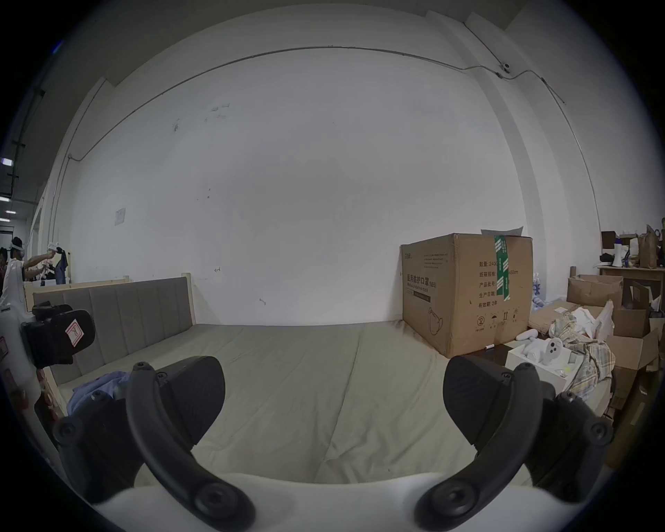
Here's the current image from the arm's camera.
### What depth would a depth sensor at the camera report for the spot at pixel column 254, row 143? I need it in m. Round it.
Depth: 1.2 m.

### Is it the case that the spot at pixel column 221, row 133 is closer to the camera than the spot at pixel column 368, row 348? True or false?
False.

### Along the viewing direction, how far away is the spot at pixel column 281, row 218? I need it in m. Round it.
Roughly 1.2 m.

### What is the depth value of the spot at pixel column 356, row 139? I need it in m. Round it.
The spot at pixel column 356, row 139 sits about 1.2 m away.

### How far is the spot at pixel column 408, row 207 from me, looking through this camera? I need it in m. Round it.
It's about 1.3 m away.

### depth of the spot at pixel column 241, row 394
I need it in m. Round it.
It's 0.5 m away.

### Measure the spot at pixel column 408, row 207 to the spot at pixel column 356, row 139, straight line. I need it in m. Round it.
Estimated: 0.6 m.

